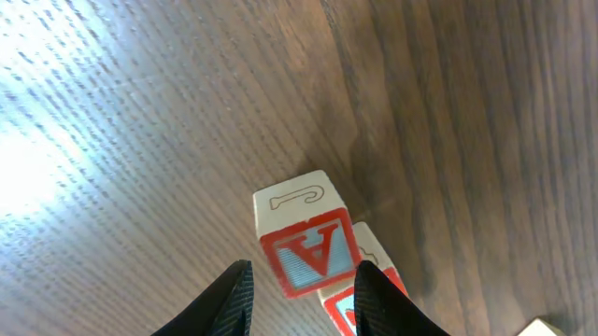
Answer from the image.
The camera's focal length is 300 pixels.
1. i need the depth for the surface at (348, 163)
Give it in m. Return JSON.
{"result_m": 0.123}
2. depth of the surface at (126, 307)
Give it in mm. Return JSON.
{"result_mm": 131}
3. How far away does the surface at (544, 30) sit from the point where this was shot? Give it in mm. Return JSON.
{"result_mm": 116}
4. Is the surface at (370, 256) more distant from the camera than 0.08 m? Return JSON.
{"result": true}
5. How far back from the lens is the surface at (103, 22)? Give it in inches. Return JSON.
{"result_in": 3.5}
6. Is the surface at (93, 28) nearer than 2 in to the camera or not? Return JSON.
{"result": false}
